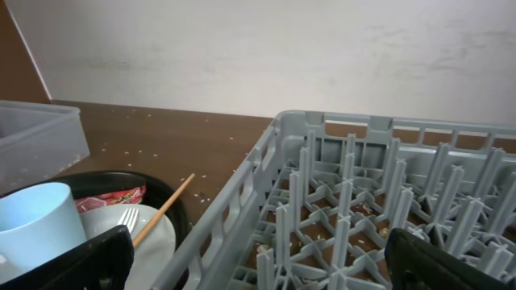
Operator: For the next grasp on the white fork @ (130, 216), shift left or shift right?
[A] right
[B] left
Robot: B
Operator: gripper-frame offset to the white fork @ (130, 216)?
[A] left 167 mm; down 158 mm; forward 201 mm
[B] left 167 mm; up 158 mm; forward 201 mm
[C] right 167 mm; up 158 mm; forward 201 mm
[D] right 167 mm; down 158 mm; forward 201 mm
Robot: A
